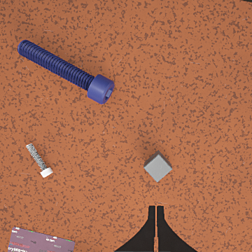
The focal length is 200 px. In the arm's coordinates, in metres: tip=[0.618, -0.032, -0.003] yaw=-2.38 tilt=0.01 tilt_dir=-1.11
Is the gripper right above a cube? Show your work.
Cube: at (157, 166)
Where the gripper would land: (155, 169)
Offset right in the image ≈ 0.003 m
Offset up in the image ≈ 0.004 m
Image right, in the arm's axes = (cos(yaw), sin(yaw)) = (cos(-2.38), sin(-2.38)) = (-0.724, -0.690)
Image up, in the arm's axes = (-sin(yaw), cos(yaw)) = (0.690, -0.724)
Move = offset right · image right + offset up · image up = 0.003 · (-0.724, -0.690) + 0.004 · (0.690, -0.724) = (0.001, -0.005) m
Goal = tip + move = (0.618, -0.032) + (0.001, -0.005) = (0.619, -0.037) m
Length of the move = √(0.001² + (-0.005)²) = 0.005 m
Lined up (within 0.02 m)? 0.005 < 0.02, so yes
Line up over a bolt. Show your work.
Bolt: at (39, 160)
Where the gripper would land: (155, 169)
Offset right in the image ≈ -0.147 m
Offset up in the image ≈ 0.006 m
Image right, in the arm's axes = (cos(yaw), sin(yaw)) = (cos(-2.38), sin(-2.38)) = (-0.724, -0.690)
Image up, in the arm's axes = (-sin(yaw), cos(yaw)) = (0.690, -0.724)
Move = offset right · image right + offset up · image up = -0.147 · (-0.724, -0.690) + 0.006 · (0.690, -0.724) = (0.111, 0.097) m
Goal = tip + move = (0.618, -0.032) + (0.111, 0.097) = (0.729, 0.065) m
Length of the move = √(0.111² + 0.097²) = 0.147 m
Lined up to begin with (within 0.02 m)? 0.147 ≥ 0.02, so no
